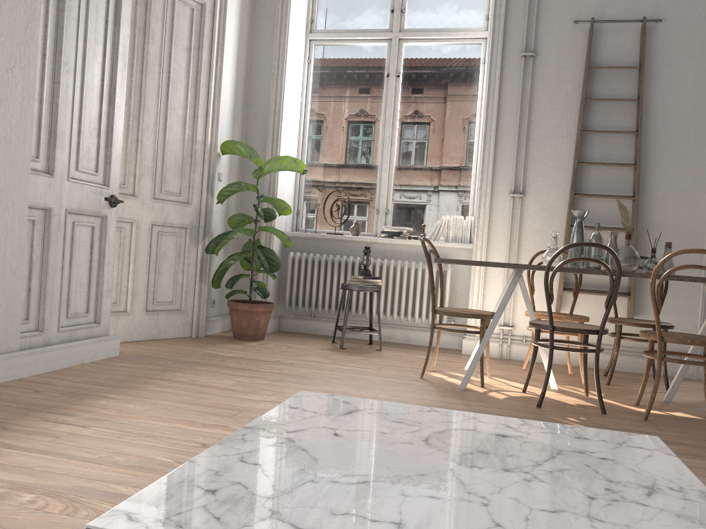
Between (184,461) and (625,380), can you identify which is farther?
(625,380)

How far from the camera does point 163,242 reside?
4.71 metres

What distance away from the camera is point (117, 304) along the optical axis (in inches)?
174

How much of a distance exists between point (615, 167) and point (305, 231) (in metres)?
2.78

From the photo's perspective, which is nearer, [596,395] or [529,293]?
[596,395]

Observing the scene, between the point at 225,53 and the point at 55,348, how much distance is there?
292 centimetres

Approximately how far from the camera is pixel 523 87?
5.06m

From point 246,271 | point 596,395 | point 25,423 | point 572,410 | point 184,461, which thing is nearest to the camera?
point 184,461

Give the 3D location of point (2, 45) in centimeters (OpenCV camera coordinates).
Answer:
(-166, -106, 290)

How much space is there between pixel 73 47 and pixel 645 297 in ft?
14.4

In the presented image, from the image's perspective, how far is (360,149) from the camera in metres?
5.90

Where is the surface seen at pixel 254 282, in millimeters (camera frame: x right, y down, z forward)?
(-832, 109, 5139)

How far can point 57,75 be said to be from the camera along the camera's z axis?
330 cm

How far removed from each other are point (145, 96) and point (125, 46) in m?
0.64

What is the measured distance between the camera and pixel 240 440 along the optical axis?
1126mm

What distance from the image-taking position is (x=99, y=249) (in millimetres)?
3780

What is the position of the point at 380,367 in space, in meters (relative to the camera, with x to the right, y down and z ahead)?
(0.19, 0.68, 4.23)

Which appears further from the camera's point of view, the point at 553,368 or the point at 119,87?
the point at 553,368

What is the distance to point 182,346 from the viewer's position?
4475mm

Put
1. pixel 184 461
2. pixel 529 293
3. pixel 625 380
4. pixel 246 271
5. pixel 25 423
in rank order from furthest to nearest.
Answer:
pixel 246 271 > pixel 529 293 > pixel 625 380 > pixel 25 423 > pixel 184 461

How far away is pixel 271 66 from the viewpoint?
557cm

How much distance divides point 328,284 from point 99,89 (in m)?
2.58

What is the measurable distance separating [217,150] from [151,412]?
2.95 metres
